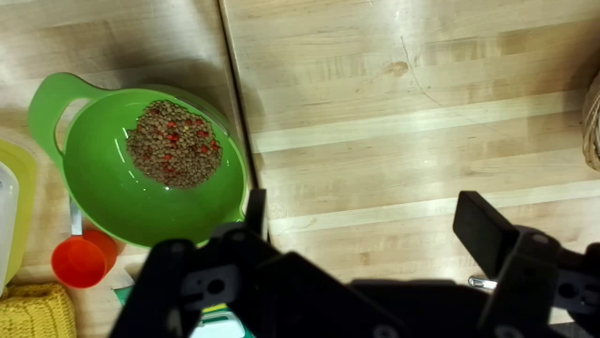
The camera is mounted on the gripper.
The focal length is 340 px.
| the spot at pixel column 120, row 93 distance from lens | 32.5 centimetres |
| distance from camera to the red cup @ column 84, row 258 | 48.3 centimetres |
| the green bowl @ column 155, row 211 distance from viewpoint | 42.8 centimetres |
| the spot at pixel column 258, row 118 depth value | 41.8 centimetres |
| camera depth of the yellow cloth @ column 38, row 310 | 49.3 centimetres |
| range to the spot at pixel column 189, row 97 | 33.7 centimetres |
